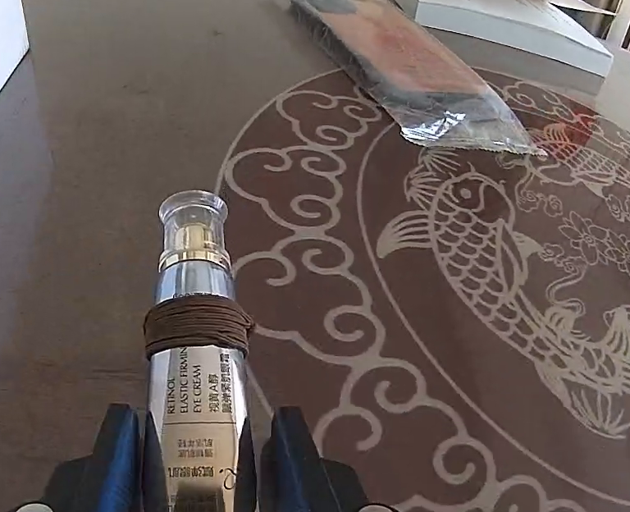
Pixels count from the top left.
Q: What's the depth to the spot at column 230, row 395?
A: 4.5 in
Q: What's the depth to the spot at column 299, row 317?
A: 6.2 in
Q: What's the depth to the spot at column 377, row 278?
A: 6.9 in
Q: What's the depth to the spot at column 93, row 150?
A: 7.8 in
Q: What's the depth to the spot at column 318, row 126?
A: 9.3 in
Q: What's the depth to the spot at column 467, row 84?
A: 10.8 in
